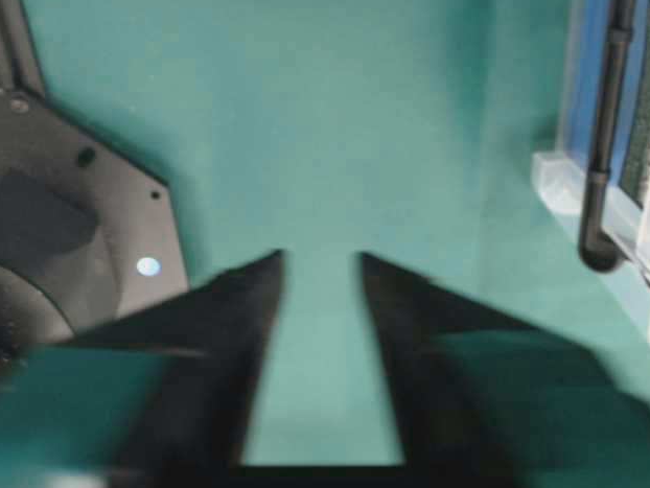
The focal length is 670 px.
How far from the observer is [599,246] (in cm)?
29.3

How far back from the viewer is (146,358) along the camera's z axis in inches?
4.30

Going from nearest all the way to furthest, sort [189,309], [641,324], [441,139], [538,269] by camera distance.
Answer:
[189,309] < [641,324] < [441,139] < [538,269]

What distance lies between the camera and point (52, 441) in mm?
90

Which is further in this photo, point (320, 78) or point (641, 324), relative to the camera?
point (320, 78)

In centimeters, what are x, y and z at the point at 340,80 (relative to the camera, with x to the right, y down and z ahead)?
(0.8, -8.5, 34.7)

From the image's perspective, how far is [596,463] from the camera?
8.7cm

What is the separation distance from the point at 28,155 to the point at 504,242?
27.6 centimetres

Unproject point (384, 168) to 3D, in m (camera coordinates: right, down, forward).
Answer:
(0.033, -0.042, 0.375)

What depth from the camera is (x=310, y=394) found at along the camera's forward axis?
0.457m

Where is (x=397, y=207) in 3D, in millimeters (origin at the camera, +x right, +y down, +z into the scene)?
(42, -21, 388)

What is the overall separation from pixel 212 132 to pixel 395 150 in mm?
101

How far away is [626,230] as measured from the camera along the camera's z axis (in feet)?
0.938

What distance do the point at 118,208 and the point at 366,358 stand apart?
188mm

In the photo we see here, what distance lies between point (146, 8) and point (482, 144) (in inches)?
7.52

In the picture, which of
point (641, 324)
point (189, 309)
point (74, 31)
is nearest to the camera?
point (189, 309)

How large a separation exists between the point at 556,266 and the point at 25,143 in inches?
12.53

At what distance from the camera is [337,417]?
1.541 ft

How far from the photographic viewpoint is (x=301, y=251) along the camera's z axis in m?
0.398

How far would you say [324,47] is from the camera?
337 mm

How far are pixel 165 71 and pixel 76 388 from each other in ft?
0.890

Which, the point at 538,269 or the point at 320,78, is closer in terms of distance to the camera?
the point at 320,78

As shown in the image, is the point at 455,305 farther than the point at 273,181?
No
